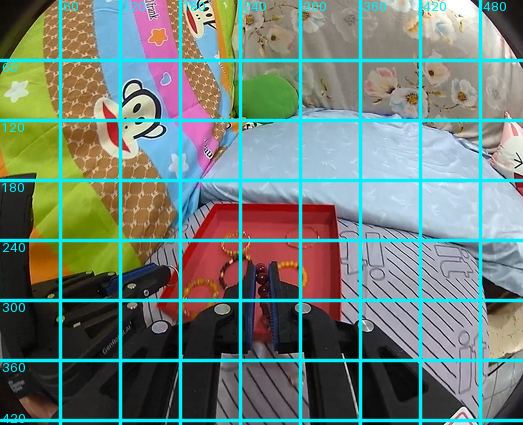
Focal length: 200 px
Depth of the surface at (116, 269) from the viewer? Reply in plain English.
The surface at (116, 269) sits 31.5 cm from the camera.
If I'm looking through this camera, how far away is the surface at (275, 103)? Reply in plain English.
The surface at (275, 103) appears at a camera distance of 86.7 cm.
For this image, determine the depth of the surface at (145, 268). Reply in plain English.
In camera coordinates, the surface at (145, 268) has a depth of 15.5 cm.
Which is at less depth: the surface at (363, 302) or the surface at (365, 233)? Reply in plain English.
For the surface at (363, 302) versus the surface at (365, 233), closer to the camera is the surface at (363, 302).
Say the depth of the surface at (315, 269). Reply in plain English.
The distance from the camera to the surface at (315, 269) is 31.0 cm.
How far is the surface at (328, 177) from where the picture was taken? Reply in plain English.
The depth at the surface at (328, 177) is 45.5 cm.
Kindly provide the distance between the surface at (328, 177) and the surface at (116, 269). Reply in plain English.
A string stretched from the surface at (328, 177) to the surface at (116, 269) would measure 50.6 cm.
